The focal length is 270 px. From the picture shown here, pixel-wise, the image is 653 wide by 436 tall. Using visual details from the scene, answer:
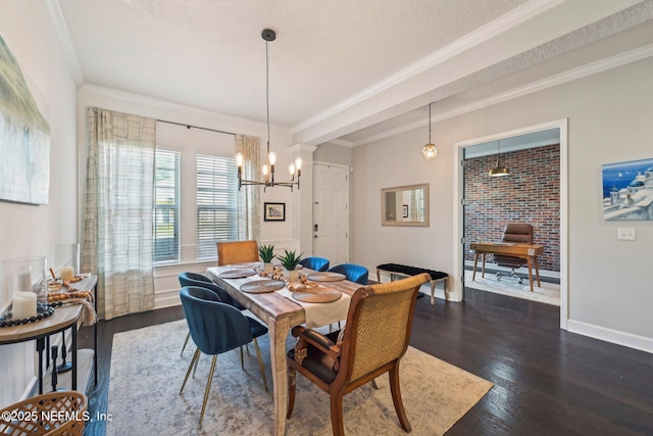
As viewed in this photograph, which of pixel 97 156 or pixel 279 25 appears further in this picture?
pixel 97 156

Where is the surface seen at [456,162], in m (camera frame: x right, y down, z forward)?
(2.03, -0.86, 4.29)

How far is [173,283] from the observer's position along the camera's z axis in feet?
13.5

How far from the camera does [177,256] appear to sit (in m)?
4.16

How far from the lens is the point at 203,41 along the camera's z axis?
2.59 metres

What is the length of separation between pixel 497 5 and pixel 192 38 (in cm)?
261

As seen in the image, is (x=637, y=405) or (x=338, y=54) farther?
(x=338, y=54)

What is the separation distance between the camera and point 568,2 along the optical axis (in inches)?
77.0

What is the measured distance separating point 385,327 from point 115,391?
7.06 ft

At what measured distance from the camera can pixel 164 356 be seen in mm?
2652

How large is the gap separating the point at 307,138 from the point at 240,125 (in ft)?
3.79

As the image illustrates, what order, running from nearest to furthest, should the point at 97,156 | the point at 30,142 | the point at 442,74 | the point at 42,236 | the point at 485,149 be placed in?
the point at 30,142
the point at 42,236
the point at 442,74
the point at 97,156
the point at 485,149

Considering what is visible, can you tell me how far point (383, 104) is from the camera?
3.42 m

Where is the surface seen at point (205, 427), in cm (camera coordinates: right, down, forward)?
(-78, 136, 178)

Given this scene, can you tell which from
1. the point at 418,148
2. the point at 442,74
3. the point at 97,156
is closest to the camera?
the point at 442,74

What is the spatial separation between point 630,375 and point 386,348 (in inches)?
94.1

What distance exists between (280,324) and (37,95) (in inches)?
88.2

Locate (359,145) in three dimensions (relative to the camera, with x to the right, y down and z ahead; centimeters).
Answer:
(73, -158, 600)

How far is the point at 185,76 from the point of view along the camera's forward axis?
3.25 m

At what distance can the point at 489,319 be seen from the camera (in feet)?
11.9

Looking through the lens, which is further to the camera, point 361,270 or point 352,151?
point 352,151

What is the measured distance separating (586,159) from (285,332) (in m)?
3.75

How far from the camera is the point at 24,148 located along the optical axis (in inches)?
63.8
